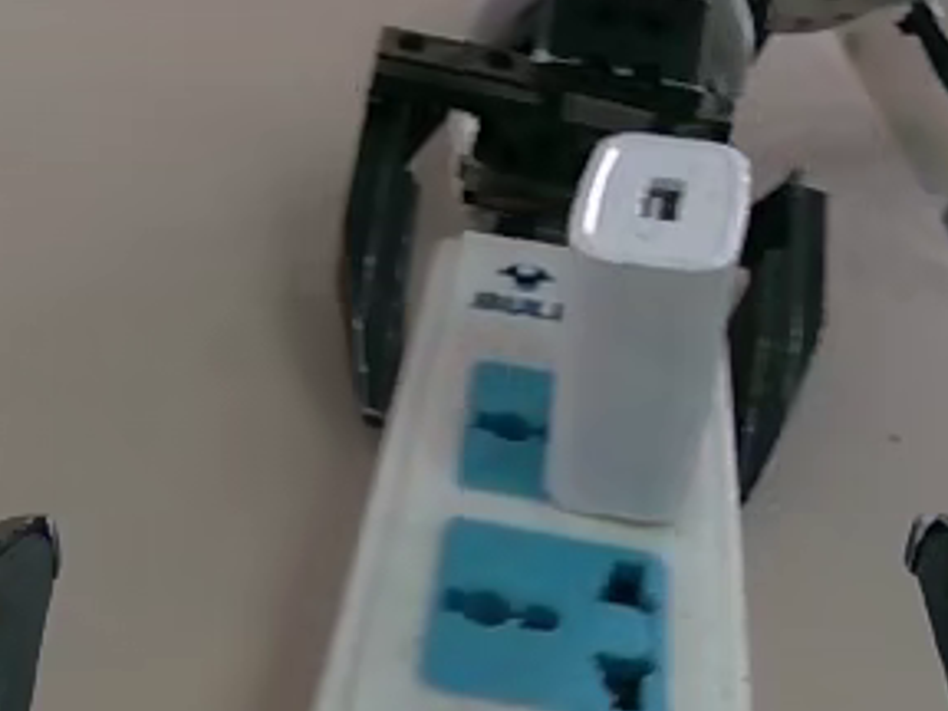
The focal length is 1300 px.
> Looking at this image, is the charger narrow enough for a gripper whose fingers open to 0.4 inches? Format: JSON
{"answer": false}
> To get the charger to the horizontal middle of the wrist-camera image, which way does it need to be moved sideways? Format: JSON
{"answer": "left"}
